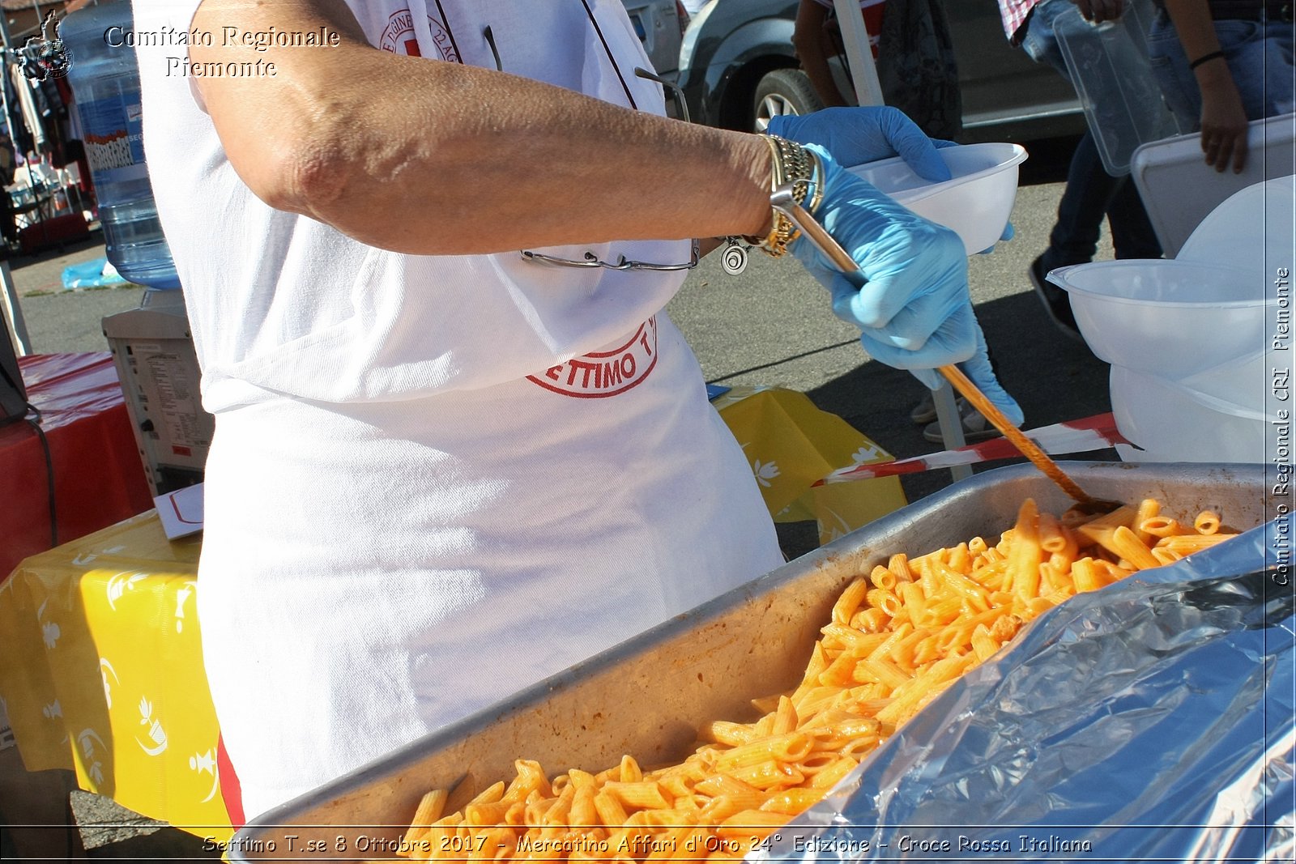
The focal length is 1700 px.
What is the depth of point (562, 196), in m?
0.925
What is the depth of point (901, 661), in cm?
105.3
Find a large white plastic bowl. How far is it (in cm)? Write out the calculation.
Position in the image: (1168, 313)
Edges: (1049, 280), (1269, 319)
Size in the image = √((1269 - 1049)² + (319 - 280)²) = 223 px
True size ≈ 16.6 cm
Distance = focal length × true size / size in the image = 1700 × 16.6 / 223 = 126.5 cm
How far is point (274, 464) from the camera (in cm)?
107.1
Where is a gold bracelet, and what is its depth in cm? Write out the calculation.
Position in the image: (803, 189)
Edges: (777, 257), (796, 142)
Size in the image = √((796 - 777)² + (257 - 142)²) = 117 px
True size ≈ 6.7 cm
Distance = focal length × true size / size in the image = 1700 × 6.7 / 117 = 97.4 cm
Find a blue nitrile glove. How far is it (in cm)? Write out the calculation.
Position in the image: (898, 281)
Edges: (807, 146), (1017, 421)
Size in the image = √((1017 - 807)² + (421 - 146)²) = 346 px
True size ≈ 20.6 cm
Distance = focal length × true size / size in the image = 1700 × 20.6 / 346 = 101.2 cm
